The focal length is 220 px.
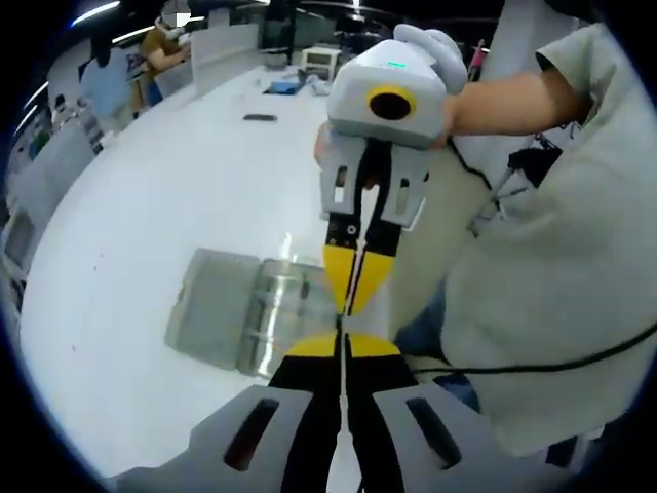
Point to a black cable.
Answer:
(534, 368)

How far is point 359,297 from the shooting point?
0.461 feet

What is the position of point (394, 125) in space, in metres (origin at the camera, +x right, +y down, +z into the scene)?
(0.035, -0.069, 0.118)

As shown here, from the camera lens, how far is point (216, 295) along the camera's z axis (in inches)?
11.03

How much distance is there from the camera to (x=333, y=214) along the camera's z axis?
5.72 inches

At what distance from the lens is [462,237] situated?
1580 mm

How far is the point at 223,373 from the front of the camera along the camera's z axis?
8.88 inches

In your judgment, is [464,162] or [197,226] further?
[464,162]

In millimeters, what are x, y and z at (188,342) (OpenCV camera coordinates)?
(-206, 143, 222)

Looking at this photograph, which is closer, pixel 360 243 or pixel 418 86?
pixel 418 86

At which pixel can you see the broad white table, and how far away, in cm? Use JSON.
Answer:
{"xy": [154, 186], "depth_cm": 38.5}

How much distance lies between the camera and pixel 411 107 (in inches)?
3.93

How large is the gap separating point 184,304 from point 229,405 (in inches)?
11.24

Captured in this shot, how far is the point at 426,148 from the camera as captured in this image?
138mm

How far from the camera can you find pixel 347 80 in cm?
9.5

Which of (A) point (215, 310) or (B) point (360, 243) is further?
(B) point (360, 243)

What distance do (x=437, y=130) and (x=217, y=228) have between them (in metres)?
0.374

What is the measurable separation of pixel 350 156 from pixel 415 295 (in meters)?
1.236

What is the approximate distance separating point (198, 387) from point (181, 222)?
30.2 cm
